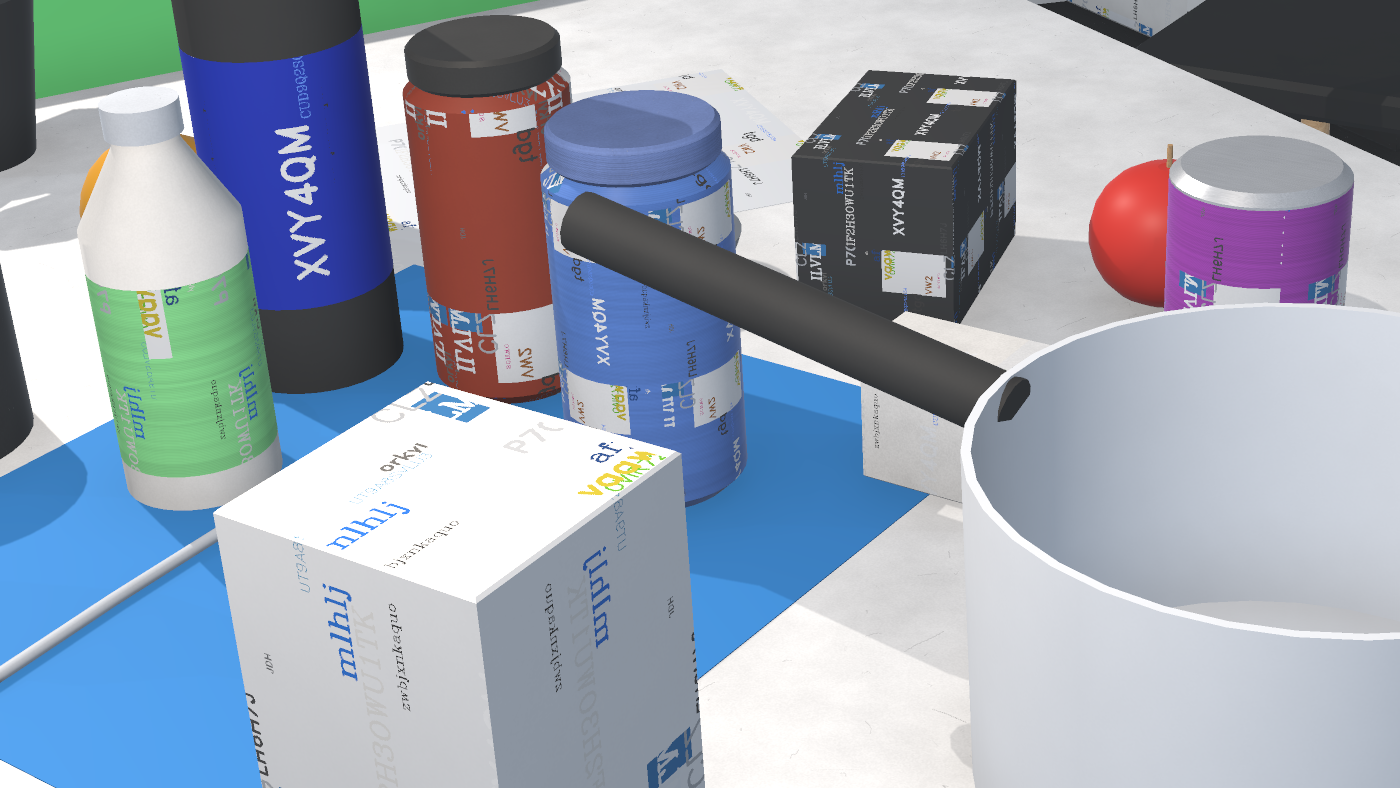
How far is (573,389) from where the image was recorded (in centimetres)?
86.3

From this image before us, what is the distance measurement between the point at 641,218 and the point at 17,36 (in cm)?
59.1

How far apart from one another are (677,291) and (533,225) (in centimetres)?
17.9

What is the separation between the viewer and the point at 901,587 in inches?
32.23

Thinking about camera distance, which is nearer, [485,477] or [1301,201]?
[485,477]

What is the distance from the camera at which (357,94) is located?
94.9 cm

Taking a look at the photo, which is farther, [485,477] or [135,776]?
[135,776]

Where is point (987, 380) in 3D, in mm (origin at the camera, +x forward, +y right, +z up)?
(709, 89, 4)

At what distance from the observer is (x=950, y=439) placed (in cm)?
85.8

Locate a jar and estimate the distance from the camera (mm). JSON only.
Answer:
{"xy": [486, 198], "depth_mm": 917}

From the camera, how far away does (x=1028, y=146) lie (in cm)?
119.8

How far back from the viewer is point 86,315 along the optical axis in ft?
3.527

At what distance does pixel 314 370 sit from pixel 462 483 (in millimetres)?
513

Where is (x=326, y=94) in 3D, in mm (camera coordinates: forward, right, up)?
(934, -153, 123)

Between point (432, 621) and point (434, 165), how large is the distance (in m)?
0.491

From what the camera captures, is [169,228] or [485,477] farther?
[169,228]

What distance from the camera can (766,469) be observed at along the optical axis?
35.49 inches

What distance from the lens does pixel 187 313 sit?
0.863 meters
